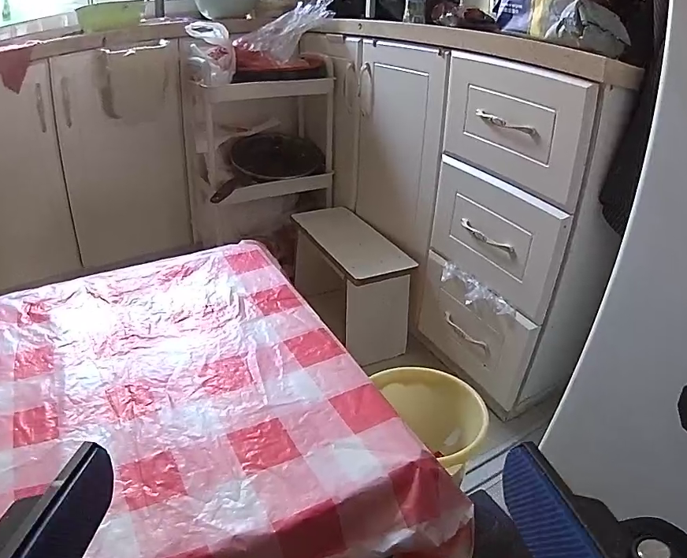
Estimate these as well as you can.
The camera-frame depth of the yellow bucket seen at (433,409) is 80.4 cm.
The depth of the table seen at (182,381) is 49.6 cm.
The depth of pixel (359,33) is 109.6 cm.
